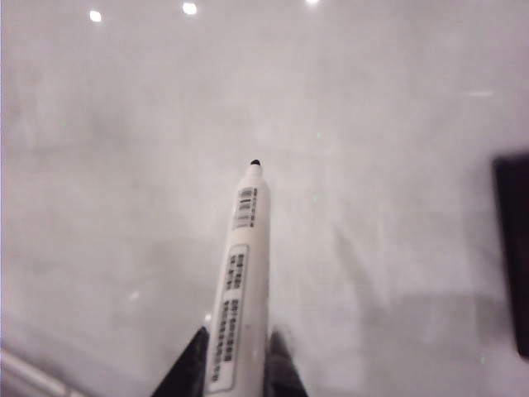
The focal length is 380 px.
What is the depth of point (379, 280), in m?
0.28
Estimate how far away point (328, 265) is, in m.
0.30
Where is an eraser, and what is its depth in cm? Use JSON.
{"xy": [513, 247], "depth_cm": 21.6}
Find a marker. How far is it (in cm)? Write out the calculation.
Pixel: (246, 265)
Endpoints: (220, 277), (269, 281)
Span in pixels = √((269 - 220)² + (281 - 277)²) = 49 px
True span ≈ 1.5 cm
Distance from the camera = focal length × true span / span in pixels = 380 × 1.5 / 49 = 11.6 cm
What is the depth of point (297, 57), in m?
0.28
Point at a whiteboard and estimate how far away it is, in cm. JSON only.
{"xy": [372, 125], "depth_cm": 26.1}
